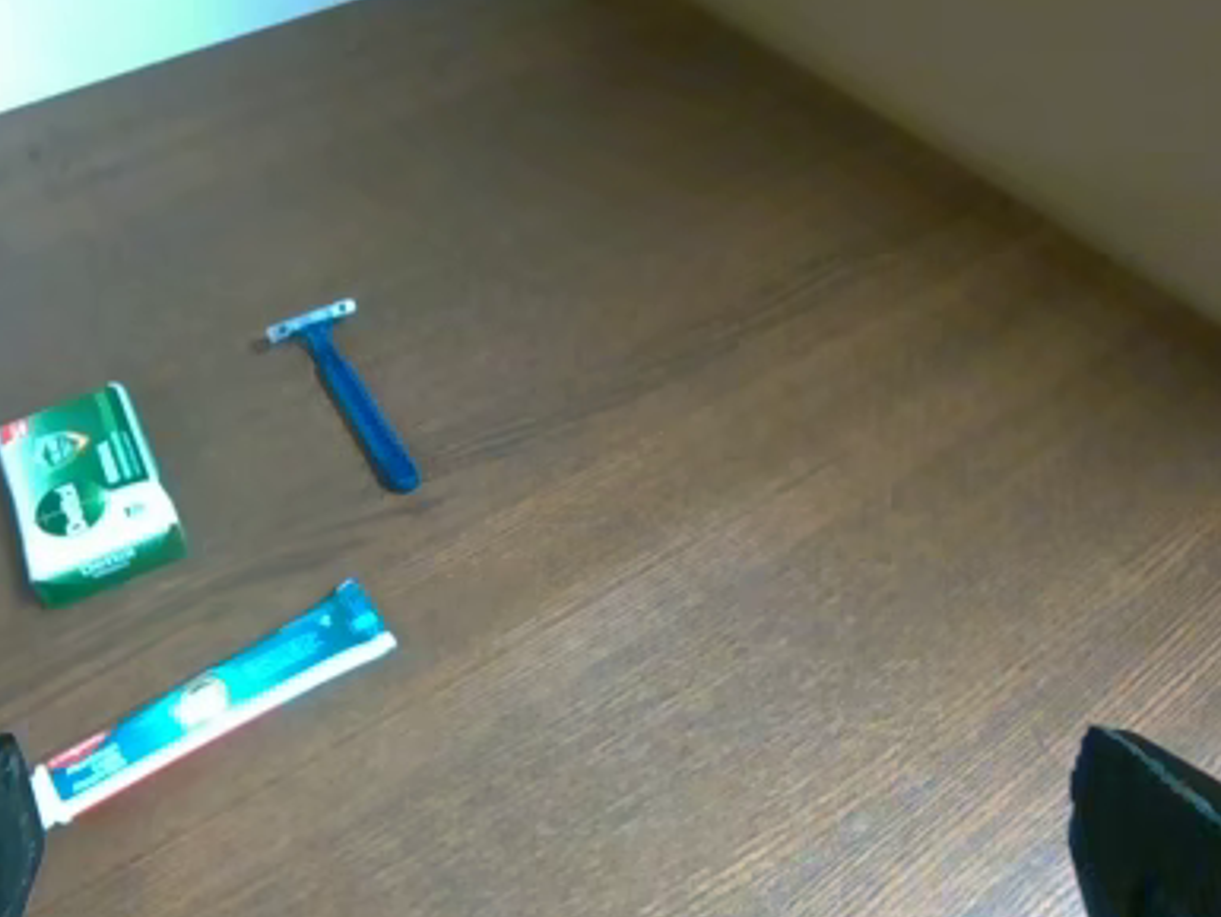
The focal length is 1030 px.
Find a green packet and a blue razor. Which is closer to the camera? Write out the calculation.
Green packet: pixel (96, 512), depth: about 40.3 cm
Blue razor: pixel (306, 325), depth: about 50.0 cm
Comparison: 40.3 < 50.0
Closer to the camera: green packet
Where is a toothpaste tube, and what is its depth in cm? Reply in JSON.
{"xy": [334, 639], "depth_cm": 38.4}
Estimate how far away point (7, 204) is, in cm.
58.3
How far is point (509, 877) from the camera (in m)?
0.335
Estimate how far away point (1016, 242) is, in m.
0.546
